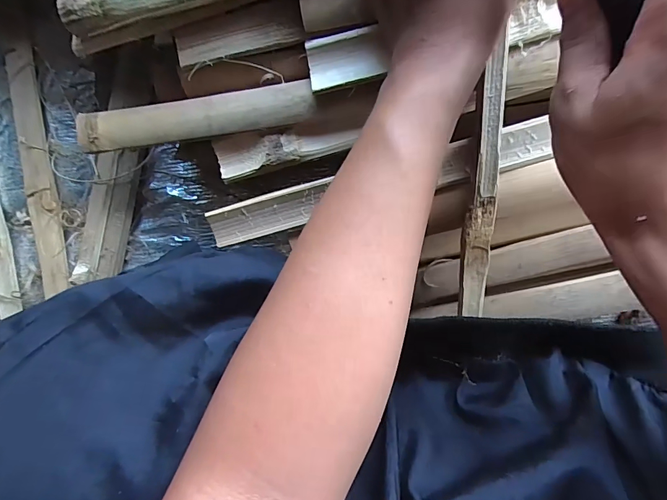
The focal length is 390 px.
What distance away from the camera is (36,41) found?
0.363 m

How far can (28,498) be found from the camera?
0.582 ft

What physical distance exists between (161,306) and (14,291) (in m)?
0.248

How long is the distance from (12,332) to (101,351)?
0.047 m

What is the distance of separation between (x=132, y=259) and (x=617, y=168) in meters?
0.373

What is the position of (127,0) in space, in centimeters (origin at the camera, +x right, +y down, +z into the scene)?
(-13.4, -16.2, 24.2)

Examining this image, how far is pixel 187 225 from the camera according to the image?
36.1 centimetres

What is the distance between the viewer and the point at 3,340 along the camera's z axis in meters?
0.202

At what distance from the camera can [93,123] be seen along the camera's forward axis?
293 millimetres

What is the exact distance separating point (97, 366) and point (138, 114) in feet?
0.607

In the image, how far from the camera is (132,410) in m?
0.213

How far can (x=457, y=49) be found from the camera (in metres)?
0.191

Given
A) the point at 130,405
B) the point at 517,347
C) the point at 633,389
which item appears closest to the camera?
the point at 130,405

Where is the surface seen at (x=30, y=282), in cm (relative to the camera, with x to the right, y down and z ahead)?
(-30.5, 3.2, 36.8)

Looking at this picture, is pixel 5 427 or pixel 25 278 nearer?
pixel 5 427

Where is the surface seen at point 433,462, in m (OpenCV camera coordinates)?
(0.061, 0.132, 0.246)

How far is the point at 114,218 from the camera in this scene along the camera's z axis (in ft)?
1.166

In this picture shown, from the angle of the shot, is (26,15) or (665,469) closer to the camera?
(665,469)

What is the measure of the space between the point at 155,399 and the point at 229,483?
0.083m

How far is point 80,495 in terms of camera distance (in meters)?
0.188

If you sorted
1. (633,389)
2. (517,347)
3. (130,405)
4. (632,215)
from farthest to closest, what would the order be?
1. (517,347)
2. (633,389)
3. (130,405)
4. (632,215)

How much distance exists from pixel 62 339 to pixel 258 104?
0.196 metres

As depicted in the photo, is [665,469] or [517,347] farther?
[517,347]
